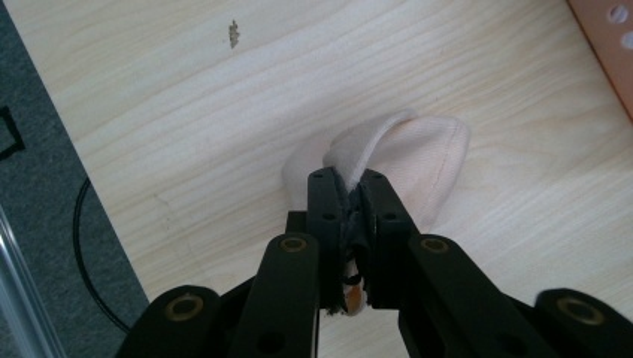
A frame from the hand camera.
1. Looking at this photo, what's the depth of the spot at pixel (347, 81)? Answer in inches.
7.3
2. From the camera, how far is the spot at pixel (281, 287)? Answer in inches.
2.4
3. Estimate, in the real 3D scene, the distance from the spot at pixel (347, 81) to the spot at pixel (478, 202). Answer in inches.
4.0
